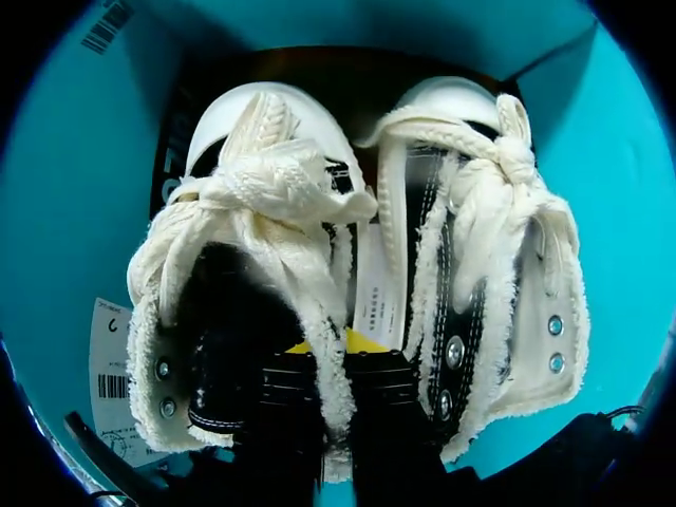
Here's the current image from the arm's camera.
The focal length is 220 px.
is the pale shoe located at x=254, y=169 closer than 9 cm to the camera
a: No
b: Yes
b: Yes
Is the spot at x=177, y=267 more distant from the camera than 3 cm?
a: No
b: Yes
b: Yes
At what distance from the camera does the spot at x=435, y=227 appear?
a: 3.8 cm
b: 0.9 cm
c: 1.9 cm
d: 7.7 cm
d: 7.7 cm
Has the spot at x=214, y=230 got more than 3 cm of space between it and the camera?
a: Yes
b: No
a: Yes
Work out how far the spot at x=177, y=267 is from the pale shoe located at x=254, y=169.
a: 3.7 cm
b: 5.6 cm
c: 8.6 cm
a: 3.7 cm
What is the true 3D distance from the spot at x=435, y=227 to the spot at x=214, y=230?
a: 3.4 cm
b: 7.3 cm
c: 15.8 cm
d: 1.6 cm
b: 7.3 cm
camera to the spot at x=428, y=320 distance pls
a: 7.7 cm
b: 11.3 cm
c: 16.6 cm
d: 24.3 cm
a: 7.7 cm
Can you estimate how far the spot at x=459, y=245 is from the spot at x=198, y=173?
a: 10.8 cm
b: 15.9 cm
a: 10.8 cm
